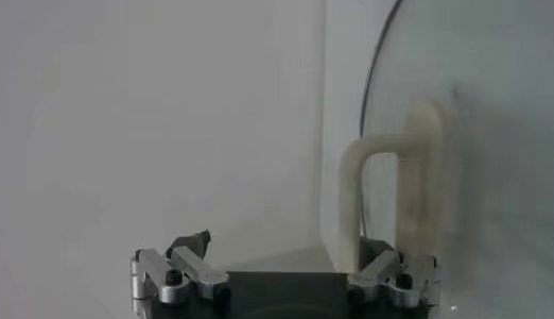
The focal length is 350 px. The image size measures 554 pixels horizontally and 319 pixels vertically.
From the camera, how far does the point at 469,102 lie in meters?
0.172

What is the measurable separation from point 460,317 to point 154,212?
384mm

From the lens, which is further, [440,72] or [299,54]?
[299,54]

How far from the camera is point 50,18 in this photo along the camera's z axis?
1.188ft

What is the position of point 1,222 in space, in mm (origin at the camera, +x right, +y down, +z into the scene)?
(-357, 82, 437)

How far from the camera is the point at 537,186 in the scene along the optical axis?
0.454 ft

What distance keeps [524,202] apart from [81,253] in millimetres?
509

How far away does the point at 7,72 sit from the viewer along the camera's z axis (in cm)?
37.4

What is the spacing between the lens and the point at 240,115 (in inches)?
17.22

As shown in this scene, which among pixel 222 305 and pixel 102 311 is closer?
pixel 222 305

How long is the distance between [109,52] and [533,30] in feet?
1.274

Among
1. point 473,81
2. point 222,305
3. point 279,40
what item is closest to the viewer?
point 222,305

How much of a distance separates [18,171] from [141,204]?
0.152 metres

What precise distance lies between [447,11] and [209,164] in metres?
0.336

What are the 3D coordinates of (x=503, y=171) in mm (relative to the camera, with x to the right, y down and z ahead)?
(99, 5, 154)

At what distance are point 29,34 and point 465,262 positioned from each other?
1.475 ft

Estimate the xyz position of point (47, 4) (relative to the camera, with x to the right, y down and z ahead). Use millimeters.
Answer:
(-244, -164, 357)

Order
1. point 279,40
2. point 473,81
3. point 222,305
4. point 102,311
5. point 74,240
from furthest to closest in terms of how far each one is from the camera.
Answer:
point 102,311
point 74,240
point 279,40
point 473,81
point 222,305

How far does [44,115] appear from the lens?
15.66 inches

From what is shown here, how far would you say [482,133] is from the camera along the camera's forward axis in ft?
0.541

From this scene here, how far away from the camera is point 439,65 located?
19.2cm

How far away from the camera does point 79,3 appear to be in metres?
0.362

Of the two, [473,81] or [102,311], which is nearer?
[473,81]
